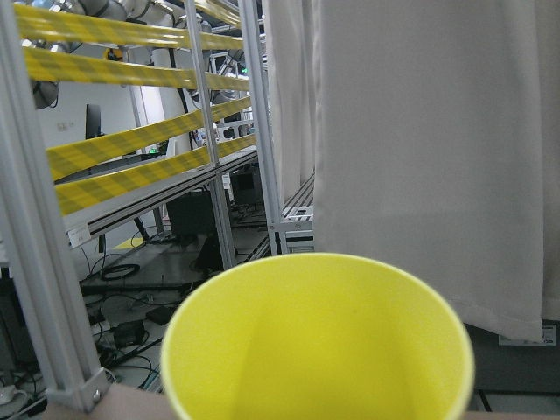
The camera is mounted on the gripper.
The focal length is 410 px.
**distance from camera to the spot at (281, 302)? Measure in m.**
Roughly 0.140 m.

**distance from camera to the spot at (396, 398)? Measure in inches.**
Around 5.1 in.

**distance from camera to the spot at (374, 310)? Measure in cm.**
The spot at (374, 310) sits about 13.4 cm away.

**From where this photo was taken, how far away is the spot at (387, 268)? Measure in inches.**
That's 5.0 in.

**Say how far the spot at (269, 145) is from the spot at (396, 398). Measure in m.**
About 0.891 m, straight-line.

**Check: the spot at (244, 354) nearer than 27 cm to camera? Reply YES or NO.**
YES.

